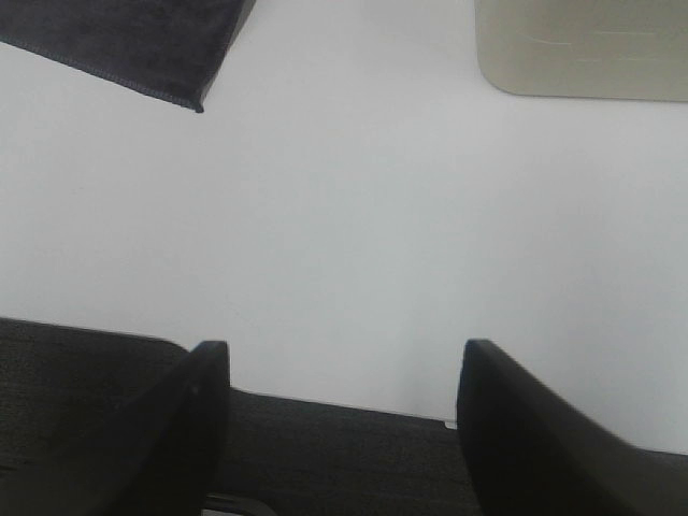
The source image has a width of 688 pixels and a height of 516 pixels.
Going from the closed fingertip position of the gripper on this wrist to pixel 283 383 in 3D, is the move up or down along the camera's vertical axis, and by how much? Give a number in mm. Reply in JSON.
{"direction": "down", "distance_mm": 53}

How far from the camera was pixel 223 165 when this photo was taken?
0.363m

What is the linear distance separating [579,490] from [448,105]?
1.112 feet

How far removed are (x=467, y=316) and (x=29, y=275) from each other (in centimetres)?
27.1

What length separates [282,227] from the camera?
34.7 centimetres

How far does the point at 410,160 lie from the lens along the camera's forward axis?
36.4cm

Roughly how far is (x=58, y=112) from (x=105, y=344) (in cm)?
16.9

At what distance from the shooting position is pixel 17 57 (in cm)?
39.1

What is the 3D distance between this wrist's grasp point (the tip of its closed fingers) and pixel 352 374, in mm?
201

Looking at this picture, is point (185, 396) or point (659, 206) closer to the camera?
point (185, 396)

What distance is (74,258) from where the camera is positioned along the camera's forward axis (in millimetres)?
341

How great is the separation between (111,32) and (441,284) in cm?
30.0

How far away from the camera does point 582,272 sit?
1.107 ft

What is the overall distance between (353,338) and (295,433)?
63mm

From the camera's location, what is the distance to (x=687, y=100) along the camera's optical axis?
1.234 ft

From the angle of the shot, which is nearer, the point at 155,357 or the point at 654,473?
the point at 654,473

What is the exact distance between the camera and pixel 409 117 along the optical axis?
0.376 meters

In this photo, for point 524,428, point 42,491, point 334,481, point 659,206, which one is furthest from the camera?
point 659,206

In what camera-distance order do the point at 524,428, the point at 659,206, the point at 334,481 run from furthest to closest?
the point at 659,206 > the point at 334,481 > the point at 524,428

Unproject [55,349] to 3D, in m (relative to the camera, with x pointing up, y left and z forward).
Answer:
(-0.066, 0.171, 0.322)

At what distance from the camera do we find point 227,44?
15.52 inches

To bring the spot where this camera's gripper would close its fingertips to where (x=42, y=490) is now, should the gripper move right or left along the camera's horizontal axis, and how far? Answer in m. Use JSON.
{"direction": "left", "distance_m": 0.036}

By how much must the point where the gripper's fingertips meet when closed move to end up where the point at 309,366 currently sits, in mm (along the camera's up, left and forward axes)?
(-43, 21, 196)

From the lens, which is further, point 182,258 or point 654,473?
point 182,258

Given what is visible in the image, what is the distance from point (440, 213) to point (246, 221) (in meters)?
0.126

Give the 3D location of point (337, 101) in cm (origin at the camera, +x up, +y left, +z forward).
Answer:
(9.7, 0.5, 38.0)

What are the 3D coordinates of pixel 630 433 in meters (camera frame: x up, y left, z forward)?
(-0.110, -0.161, 0.306)
